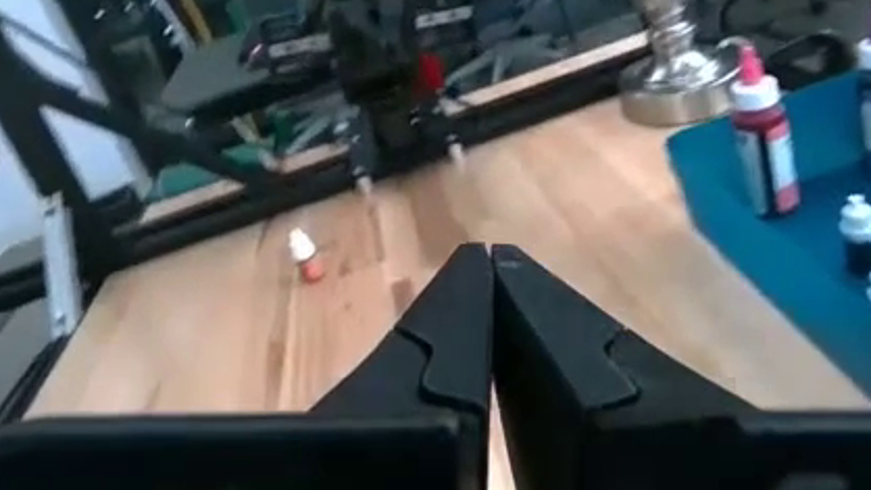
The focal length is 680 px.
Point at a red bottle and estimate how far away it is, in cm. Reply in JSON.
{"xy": [759, 111], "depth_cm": 44.6}
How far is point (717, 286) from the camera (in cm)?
42.8
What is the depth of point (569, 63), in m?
0.925
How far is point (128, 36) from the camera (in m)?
3.832
